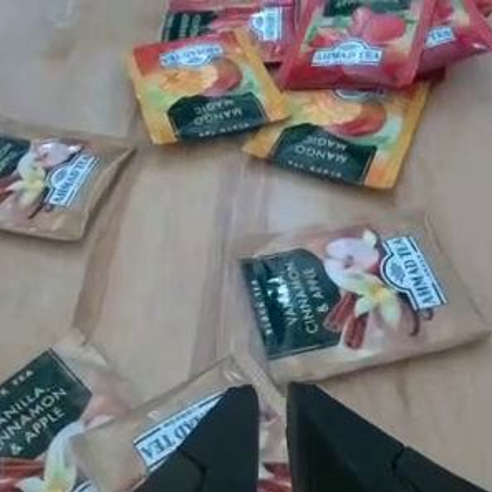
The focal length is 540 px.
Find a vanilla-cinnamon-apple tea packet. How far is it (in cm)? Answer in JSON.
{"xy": [0, 449], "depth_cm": 16.4}
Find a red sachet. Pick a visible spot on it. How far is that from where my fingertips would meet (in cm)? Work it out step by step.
Where the fingertips would meet: at (266, 399), depth ≈ 11.0 cm
Red sachet: at (356, 43), depth ≈ 24.9 cm
Forward = object depth − fingertip depth = 24.9 − 11.0 = 13.9 cm
Right of the fingertips ≈ 5.5 cm
Down from the fingertips ≈ -14.1 cm
Straight-line distance = √(forward² + right² + down²) = √(13.9² + 5.5² + (-14.1)²) = 20.5 cm
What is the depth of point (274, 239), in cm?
20.2
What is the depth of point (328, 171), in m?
0.220
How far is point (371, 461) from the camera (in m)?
0.071
